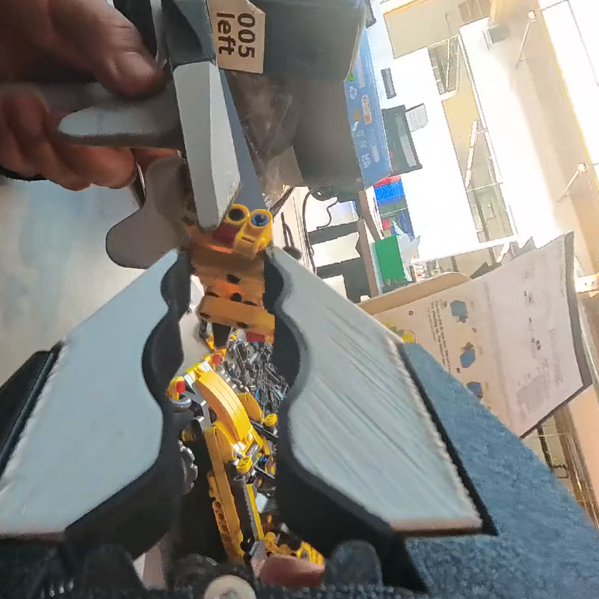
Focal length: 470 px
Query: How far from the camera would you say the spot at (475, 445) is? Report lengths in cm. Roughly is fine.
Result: Looks like 8 cm.
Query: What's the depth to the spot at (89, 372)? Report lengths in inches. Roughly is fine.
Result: That's 3 in.
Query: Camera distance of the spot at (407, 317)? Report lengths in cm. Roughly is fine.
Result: 71 cm or so.
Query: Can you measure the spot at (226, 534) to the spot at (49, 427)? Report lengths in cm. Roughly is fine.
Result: They're about 27 cm apart.
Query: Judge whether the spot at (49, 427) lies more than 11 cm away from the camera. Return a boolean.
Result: False
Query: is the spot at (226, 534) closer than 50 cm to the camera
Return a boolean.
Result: True
